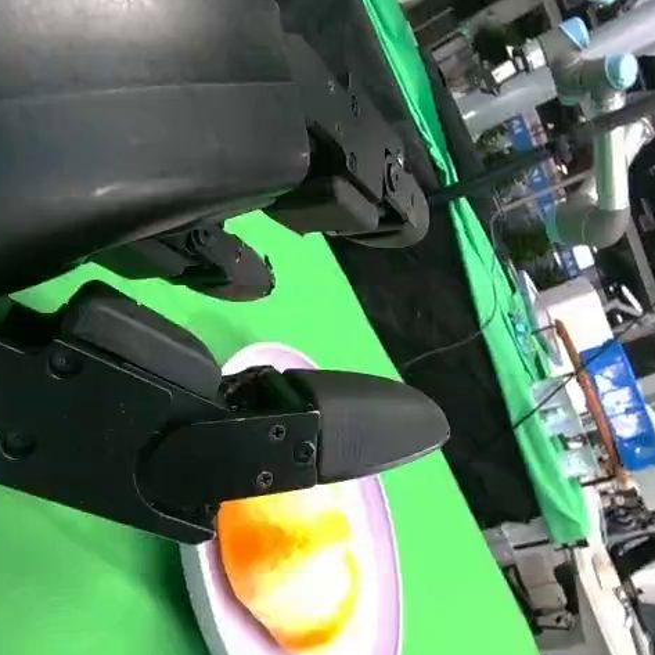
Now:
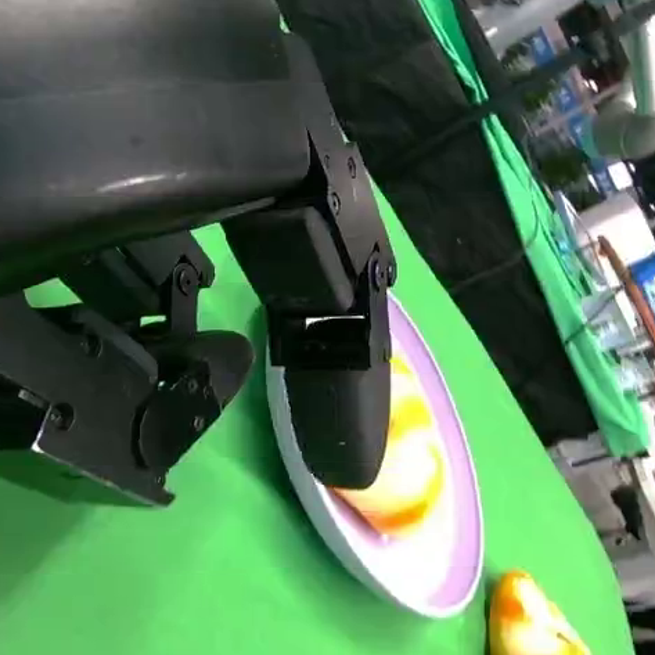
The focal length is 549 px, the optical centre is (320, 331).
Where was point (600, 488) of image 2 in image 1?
[543, 564]
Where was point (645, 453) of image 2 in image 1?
[585, 542]
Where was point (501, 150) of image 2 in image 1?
[467, 231]
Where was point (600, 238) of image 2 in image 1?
[557, 322]
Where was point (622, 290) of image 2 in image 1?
[573, 377]
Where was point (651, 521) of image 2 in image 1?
[587, 611]
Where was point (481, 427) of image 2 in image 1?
[416, 517]
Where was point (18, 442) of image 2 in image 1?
on the gripper
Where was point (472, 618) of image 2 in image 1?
out of view
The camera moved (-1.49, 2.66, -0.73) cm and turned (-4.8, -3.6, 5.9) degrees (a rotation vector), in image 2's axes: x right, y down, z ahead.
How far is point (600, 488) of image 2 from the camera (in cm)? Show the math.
Match in image 1: (543, 564)
Lens distortion: small
With the camera's turn undone = (543, 564) rotated by (4.8, 3.6, -5.9) degrees = (598, 492)
Disparity in y = 492 - 488 = 4 px, too small to triangulate
Depth ~ 333.3 cm
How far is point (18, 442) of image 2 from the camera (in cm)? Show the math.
Match in image 1: it moves with the camera, so can't triangulate
Depth ~ 7.8 cm
